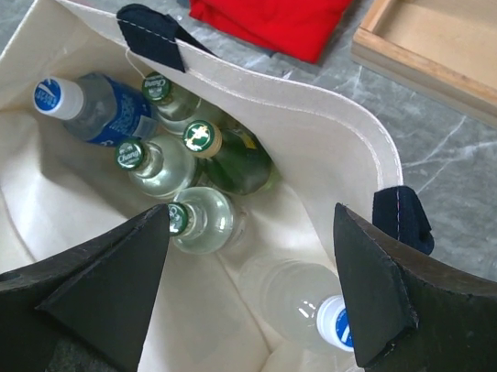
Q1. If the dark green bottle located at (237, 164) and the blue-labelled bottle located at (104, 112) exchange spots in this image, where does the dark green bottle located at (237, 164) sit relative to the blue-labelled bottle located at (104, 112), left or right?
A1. left

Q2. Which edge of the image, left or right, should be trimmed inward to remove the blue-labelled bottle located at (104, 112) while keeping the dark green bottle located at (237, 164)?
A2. left

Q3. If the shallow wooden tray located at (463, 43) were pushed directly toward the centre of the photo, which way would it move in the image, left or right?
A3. left

